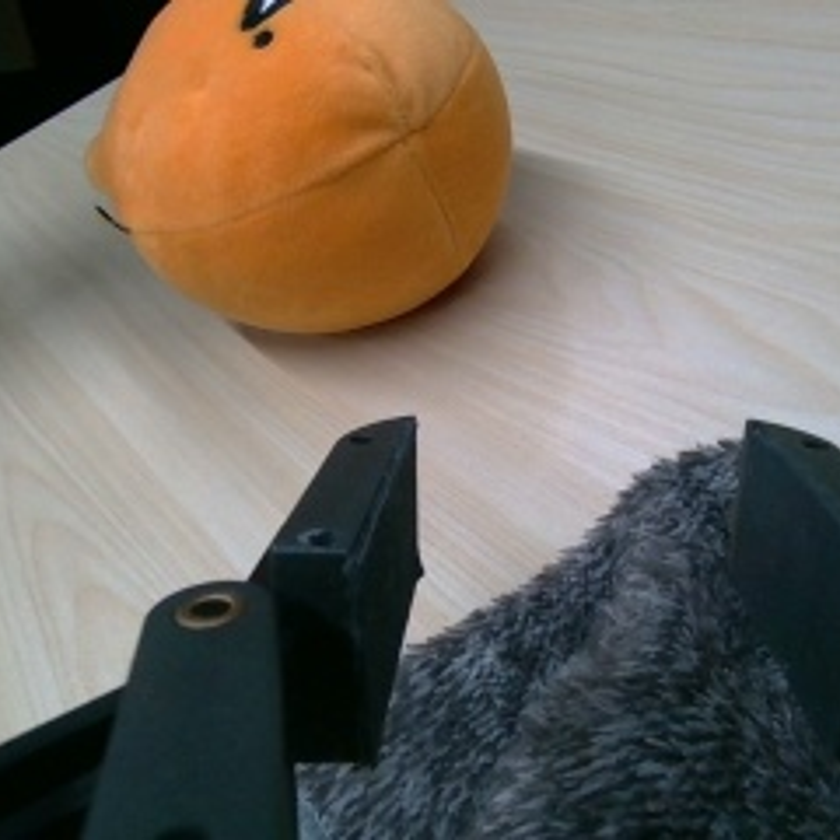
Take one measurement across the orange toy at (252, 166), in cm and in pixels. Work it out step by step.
Actual span ≈ 13.5 cm
Opposite edges: (89, 166), (509, 166)
Span in the image = 509 − 89 = 420 px
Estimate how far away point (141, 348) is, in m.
0.30
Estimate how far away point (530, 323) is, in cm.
24.5
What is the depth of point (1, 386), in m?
0.32
